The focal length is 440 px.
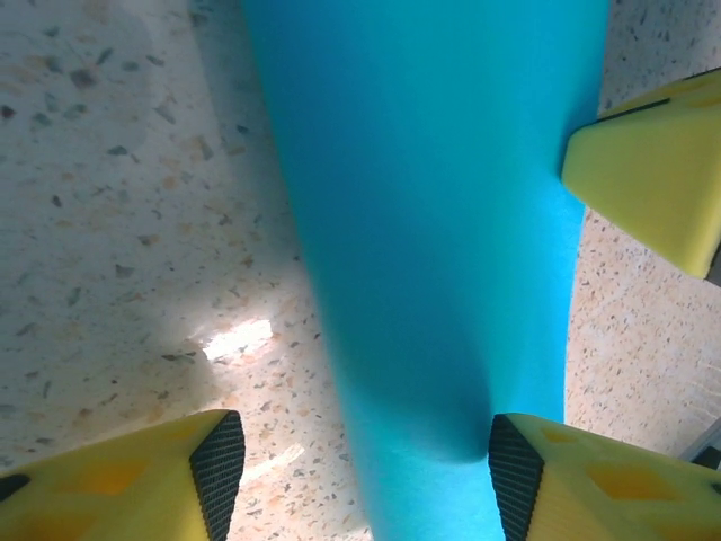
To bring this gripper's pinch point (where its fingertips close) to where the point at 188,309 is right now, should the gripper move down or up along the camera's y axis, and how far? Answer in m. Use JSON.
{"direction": "up", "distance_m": 0.026}

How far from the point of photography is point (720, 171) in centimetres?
8.2

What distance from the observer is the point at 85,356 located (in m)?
0.082

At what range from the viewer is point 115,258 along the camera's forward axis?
0.261 feet

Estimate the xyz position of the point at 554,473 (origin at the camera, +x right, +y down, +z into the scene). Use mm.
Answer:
(28, 30, 63)

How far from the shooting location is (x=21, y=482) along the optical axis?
61 millimetres

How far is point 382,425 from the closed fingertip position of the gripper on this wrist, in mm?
17

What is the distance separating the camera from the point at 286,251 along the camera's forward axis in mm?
98

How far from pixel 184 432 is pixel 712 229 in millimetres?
107

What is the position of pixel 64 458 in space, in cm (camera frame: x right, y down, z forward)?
(-4.6, 2.9, 6.7)

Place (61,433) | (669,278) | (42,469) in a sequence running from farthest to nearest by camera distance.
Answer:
(669,278) → (61,433) → (42,469)

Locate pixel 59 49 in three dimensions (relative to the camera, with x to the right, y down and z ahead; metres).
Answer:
(-0.046, -0.033, 0.066)

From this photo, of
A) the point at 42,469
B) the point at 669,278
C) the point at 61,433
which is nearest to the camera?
the point at 42,469

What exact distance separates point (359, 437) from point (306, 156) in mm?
75

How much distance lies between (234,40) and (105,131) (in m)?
0.028

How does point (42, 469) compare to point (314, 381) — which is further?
point (314, 381)

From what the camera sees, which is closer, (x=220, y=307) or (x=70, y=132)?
(x=70, y=132)

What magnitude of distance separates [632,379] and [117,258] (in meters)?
0.260

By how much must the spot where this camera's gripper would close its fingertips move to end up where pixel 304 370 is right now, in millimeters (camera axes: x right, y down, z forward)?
(-16, -9, 19)

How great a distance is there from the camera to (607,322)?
0.654 feet

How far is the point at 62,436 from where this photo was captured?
8.5 centimetres

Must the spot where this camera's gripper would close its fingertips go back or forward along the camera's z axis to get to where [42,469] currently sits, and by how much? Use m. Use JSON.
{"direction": "back", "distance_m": 0.029}

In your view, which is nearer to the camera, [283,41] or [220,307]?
[283,41]

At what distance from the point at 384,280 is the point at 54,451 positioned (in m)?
0.073

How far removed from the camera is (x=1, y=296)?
0.072 metres

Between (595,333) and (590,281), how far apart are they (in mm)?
32

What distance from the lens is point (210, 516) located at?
0.075 metres
